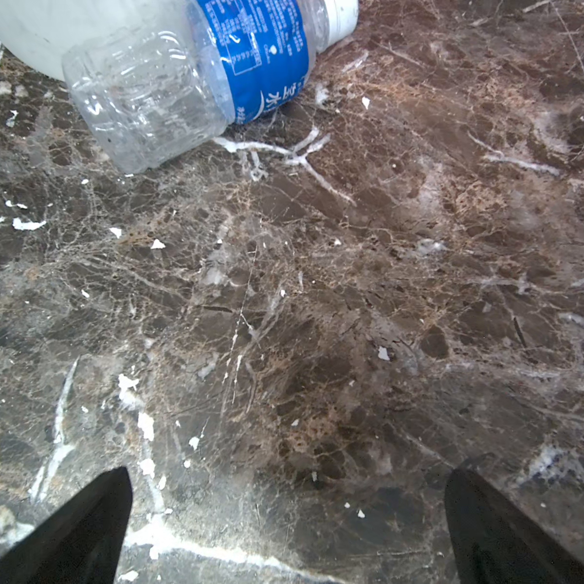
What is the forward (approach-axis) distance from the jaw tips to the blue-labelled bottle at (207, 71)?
~136 millimeters
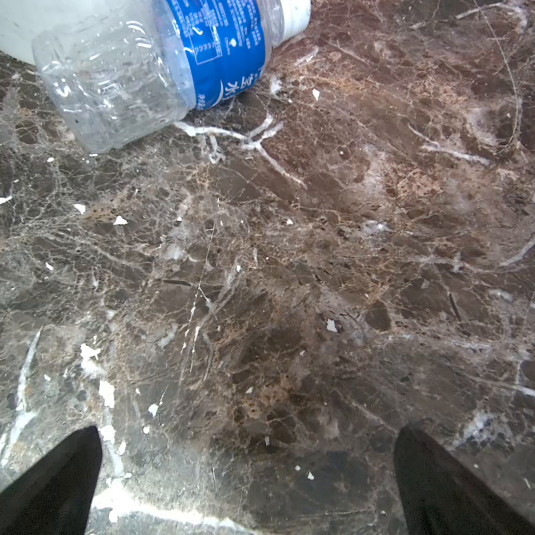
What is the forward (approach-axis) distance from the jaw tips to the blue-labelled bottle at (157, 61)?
~132 millimeters
